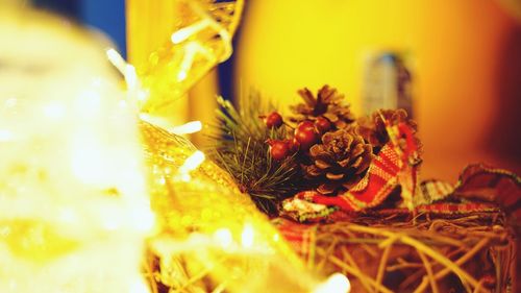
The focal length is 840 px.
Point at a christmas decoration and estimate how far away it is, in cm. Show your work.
Pixel: (412, 251)
Edges: (280, 230), (512, 255)
Apparent span = √((512 - 280)² + (255 - 230)²) = 233 px
Actual span ≈ 11.7 cm
Distance from the camera = focal length × actual span / apparent span = 840 × 11.7 / 233 = 42.2 cm
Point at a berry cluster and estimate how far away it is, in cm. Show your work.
Pixel: (299, 136)
Edges: (267, 142), (331, 126)
Apparent span = √((331 - 267)² + (142 - 126)²) = 66 px
Actual span ≈ 3.9 cm
Distance from the camera = focal length × actual span / apparent span = 840 × 3.9 / 66 = 49.6 cm
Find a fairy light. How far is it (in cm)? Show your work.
Pixel: (189, 31)
Edges: (171, 40), (208, 21)
Apparent span = √((208 - 171)² + (40 - 21)²) = 42 px
Actual span ≈ 2.5 cm
Distance from the camera = focal length × actual span / apparent span = 840 × 2.5 / 42 = 50.0 cm
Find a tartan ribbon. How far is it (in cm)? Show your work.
Pixel: (376, 177)
Edges: (299, 217), (416, 153)
Apparent span = √((416 - 299)² + (217 - 153)²) = 133 px
Actual span ≈ 7.2 cm
Distance from the camera = focal length × actual span / apparent span = 840 × 7.2 / 133 = 45.5 cm
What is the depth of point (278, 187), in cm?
49.6
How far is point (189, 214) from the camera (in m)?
0.434
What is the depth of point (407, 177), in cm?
44.3
